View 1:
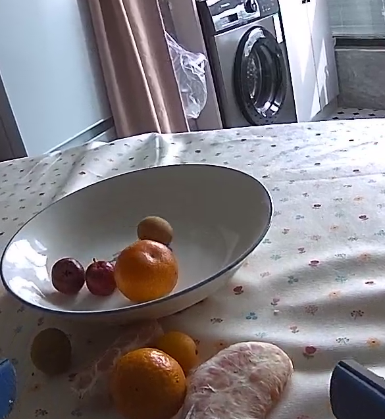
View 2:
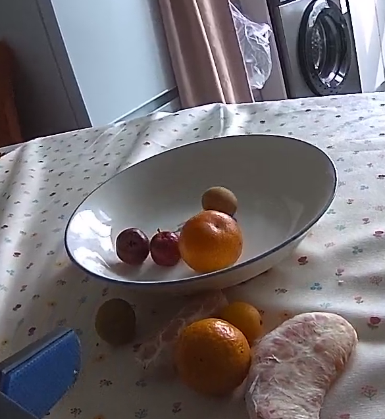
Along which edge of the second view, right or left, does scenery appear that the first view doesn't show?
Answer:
Left.
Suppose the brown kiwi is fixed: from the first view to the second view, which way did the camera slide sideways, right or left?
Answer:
Left.
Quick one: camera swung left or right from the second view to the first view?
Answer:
Right.
